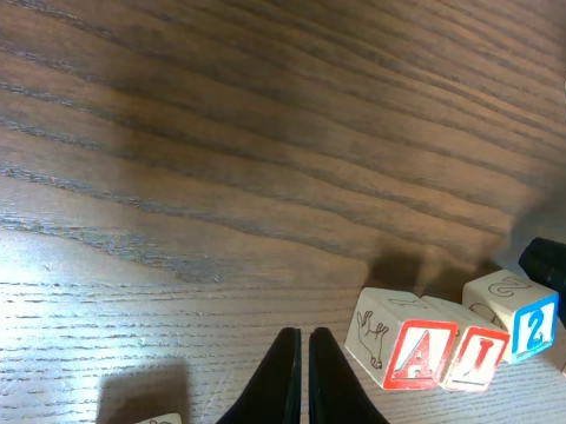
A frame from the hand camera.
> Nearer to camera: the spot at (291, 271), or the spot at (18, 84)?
Looks like the spot at (18, 84).
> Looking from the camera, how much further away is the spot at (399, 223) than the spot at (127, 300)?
It's 3.3 centimeters farther away.
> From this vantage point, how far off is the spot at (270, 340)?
It's roughly 15.7 centimeters from the lens.
